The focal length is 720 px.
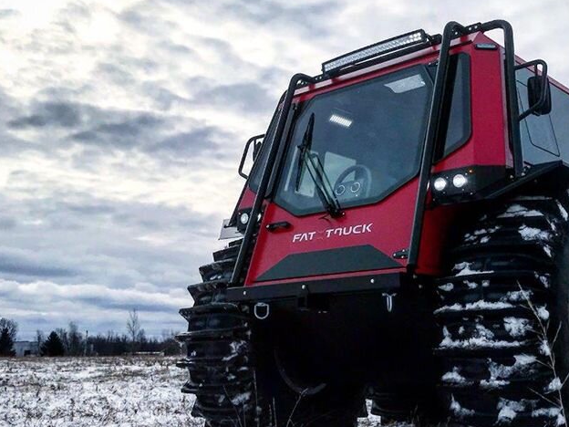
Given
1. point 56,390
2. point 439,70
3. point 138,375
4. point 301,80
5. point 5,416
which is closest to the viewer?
point 439,70

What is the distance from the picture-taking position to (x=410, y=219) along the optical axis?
4678 mm

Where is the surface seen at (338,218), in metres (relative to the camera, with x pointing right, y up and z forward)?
(0.39, -0.03, 5.12)

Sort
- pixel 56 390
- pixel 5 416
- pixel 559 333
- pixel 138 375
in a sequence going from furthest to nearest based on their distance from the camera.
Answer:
pixel 138 375 > pixel 56 390 > pixel 5 416 > pixel 559 333

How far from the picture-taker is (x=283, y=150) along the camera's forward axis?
602 centimetres

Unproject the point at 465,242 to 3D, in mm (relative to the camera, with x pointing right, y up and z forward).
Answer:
(1133, -179, 4479)

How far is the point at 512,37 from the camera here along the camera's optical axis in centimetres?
499

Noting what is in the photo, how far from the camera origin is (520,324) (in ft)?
13.1

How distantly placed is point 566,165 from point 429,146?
95cm

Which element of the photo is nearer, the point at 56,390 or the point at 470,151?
the point at 470,151

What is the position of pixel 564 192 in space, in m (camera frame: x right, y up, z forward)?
(1.92, 0.14, 4.84)

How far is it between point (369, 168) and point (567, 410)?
2137 millimetres

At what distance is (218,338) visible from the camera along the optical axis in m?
5.58

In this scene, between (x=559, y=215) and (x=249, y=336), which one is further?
(x=249, y=336)

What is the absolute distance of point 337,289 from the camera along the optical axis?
4.60m

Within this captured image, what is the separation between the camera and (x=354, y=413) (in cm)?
627

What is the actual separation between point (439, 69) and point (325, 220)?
4.43ft

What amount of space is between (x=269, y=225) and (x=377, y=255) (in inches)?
46.7

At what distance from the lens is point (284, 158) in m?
5.98

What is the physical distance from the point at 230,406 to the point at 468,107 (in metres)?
2.83

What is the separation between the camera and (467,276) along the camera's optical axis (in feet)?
13.8

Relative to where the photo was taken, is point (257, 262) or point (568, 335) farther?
point (257, 262)

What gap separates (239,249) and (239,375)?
0.95 meters
